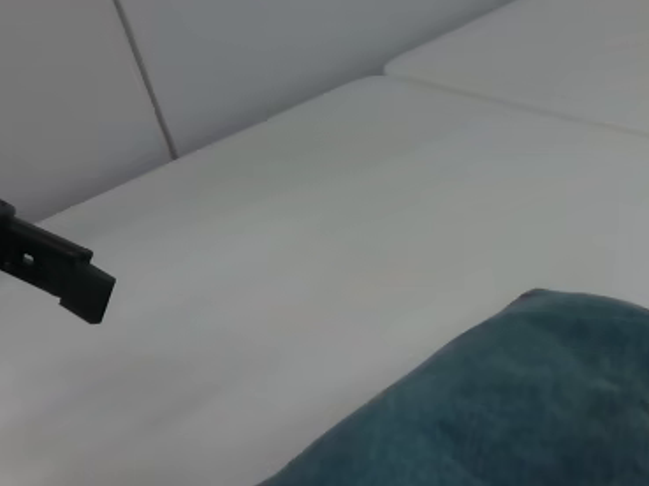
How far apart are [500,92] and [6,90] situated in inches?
15.44

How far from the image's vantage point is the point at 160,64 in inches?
35.32

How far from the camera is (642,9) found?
0.904m

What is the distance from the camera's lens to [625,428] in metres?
0.416

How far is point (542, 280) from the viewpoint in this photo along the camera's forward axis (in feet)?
1.823

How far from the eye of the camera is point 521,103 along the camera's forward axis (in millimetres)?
798

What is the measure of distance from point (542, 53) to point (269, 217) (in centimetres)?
29.4

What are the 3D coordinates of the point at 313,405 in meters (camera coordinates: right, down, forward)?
(-0.005, 0.078, 0.514)

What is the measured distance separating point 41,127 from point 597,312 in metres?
0.543

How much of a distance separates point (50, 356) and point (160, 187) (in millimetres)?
252

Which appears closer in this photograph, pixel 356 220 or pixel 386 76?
pixel 356 220

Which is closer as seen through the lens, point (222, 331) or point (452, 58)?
point (222, 331)

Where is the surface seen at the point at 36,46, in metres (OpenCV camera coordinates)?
(-0.231, -0.157, 0.843)

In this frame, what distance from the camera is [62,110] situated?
0.871 metres

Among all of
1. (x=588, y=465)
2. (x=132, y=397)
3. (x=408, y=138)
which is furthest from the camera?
(x=408, y=138)

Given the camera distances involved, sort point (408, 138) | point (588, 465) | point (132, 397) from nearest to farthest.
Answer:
point (588, 465) < point (132, 397) < point (408, 138)

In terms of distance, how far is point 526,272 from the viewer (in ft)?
1.863

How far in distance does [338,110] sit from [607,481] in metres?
0.560

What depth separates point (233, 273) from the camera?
0.676 m

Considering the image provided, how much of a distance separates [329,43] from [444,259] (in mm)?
411

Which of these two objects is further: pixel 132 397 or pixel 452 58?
pixel 452 58

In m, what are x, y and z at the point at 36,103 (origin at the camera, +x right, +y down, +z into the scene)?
(-0.235, -0.114, 0.859)

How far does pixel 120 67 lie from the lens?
0.881 m
